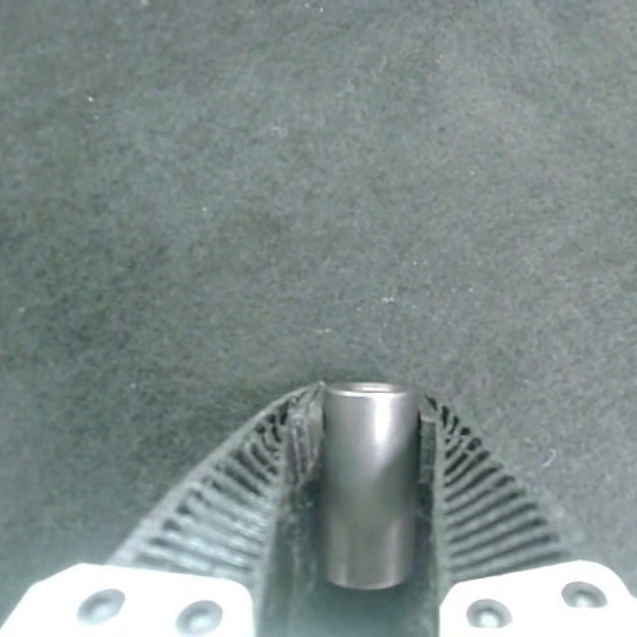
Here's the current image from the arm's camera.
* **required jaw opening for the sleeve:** 0.017 metres
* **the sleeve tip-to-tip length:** 0.036 metres
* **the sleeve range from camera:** 0.109 metres
